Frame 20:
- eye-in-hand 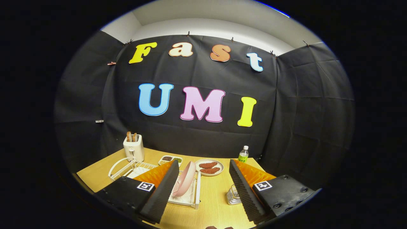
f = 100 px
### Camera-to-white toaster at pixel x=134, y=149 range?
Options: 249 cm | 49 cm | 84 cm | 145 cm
49 cm

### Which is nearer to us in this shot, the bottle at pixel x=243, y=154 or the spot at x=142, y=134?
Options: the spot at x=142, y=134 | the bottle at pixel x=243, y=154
the bottle at pixel x=243, y=154

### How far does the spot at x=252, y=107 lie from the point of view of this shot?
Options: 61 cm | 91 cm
91 cm

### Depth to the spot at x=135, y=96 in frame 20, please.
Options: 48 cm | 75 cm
75 cm

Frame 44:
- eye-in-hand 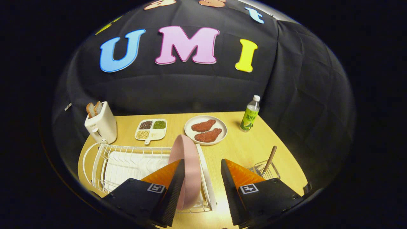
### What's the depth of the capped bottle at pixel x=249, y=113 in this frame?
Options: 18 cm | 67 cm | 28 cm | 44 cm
44 cm

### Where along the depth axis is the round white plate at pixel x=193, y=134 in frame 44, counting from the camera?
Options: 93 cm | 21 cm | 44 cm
44 cm

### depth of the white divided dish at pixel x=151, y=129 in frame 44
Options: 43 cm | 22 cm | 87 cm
43 cm

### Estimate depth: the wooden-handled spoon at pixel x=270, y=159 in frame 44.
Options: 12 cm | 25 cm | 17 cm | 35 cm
25 cm

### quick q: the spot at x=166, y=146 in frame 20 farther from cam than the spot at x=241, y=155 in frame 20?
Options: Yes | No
Yes

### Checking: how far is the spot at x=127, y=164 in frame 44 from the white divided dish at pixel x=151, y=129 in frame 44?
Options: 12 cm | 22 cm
22 cm

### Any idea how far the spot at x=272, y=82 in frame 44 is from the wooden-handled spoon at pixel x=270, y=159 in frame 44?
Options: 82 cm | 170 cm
82 cm

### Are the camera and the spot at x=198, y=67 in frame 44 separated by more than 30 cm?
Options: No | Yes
Yes

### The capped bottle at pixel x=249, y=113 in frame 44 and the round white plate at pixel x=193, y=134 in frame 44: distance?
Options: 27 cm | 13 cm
27 cm

